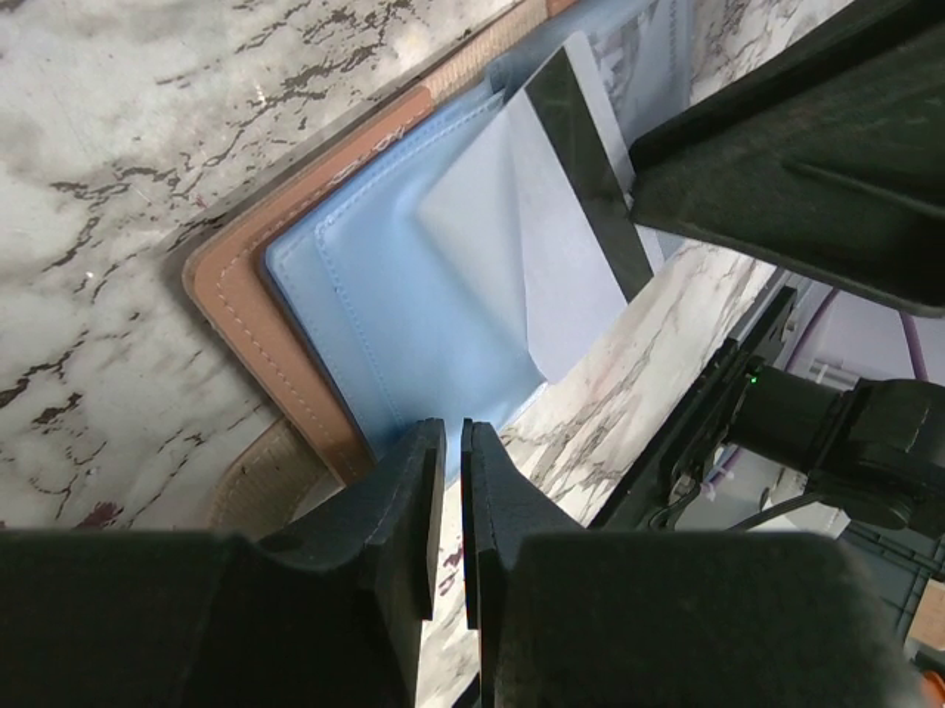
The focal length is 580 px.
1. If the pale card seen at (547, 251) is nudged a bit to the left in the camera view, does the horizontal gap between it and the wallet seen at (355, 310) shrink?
Yes.
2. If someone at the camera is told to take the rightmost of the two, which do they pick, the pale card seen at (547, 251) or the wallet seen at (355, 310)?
The pale card.
